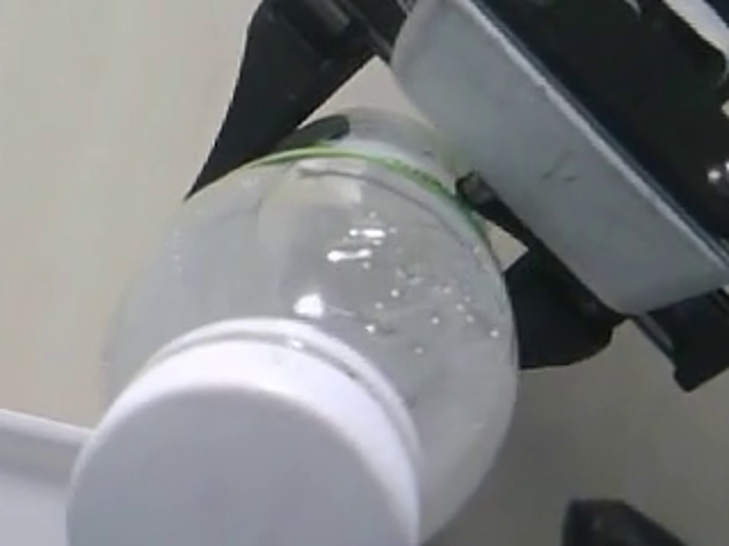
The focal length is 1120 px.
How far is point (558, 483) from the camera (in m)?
0.326
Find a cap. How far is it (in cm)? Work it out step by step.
Location: (245, 494)
Edge pixels: (69, 509), (416, 523)
Size in the image = √((416 − 69)² + (523 − 509)²) = 347 px
Physical size ≈ 3.9 cm
Distance from the camera = focal length × physical size ÷ size in the image = 1120 × 3.9 ÷ 347 = 12.6 cm
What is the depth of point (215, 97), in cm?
37.3
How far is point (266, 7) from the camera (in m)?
0.275
